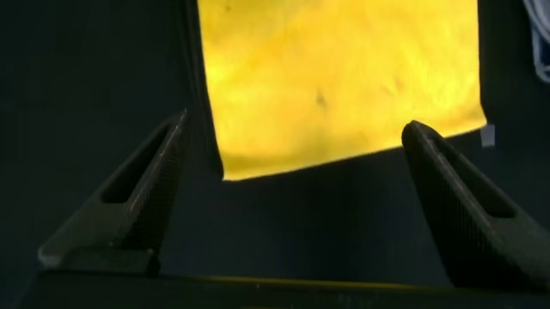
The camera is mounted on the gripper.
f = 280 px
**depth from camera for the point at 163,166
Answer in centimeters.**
9.3

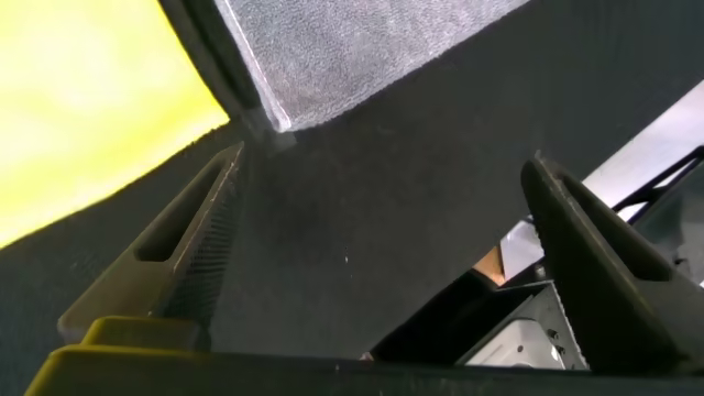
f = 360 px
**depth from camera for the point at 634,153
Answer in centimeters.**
36.1

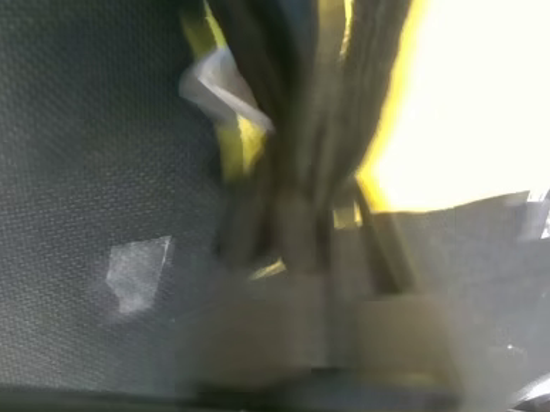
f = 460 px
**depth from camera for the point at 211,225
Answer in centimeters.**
14.7

